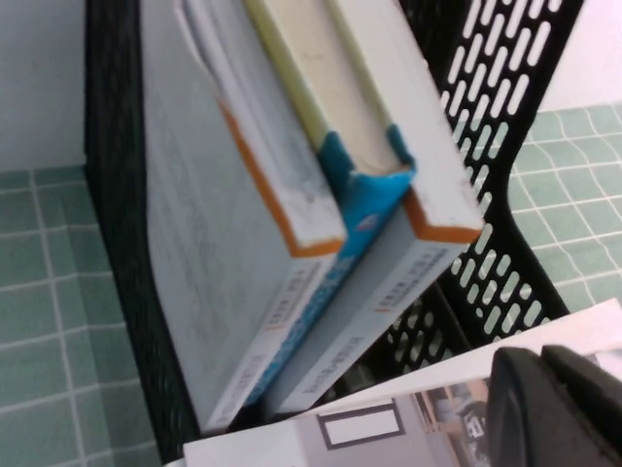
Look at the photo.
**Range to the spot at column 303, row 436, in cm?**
27.9 cm

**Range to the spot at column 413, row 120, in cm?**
16.3 cm

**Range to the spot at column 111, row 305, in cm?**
41.8 cm

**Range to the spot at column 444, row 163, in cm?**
16.2 cm

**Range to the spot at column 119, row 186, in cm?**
34.8 cm

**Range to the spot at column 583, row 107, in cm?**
69.9 cm

